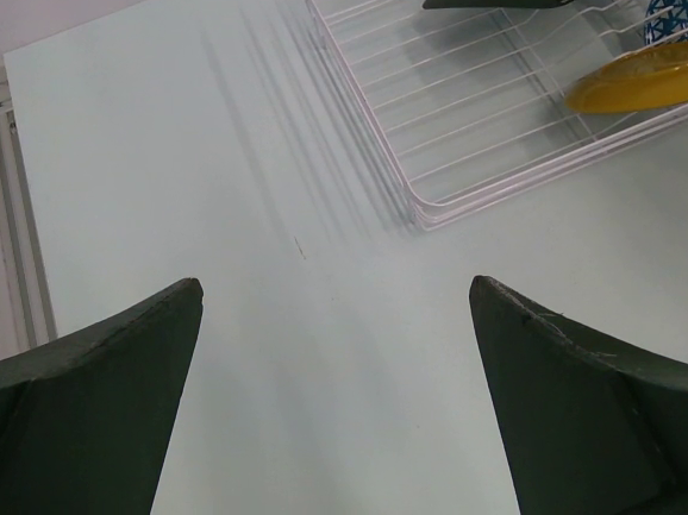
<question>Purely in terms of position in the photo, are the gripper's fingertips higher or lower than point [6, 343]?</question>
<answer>higher</answer>
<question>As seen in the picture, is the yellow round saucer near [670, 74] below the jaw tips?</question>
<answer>no</answer>
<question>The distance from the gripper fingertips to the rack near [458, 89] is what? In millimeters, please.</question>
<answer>around 411mm</answer>
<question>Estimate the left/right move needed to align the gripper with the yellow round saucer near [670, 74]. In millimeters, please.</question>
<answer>272mm to the right</answer>
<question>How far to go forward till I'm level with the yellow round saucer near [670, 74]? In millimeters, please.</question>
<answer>around 255mm</answer>
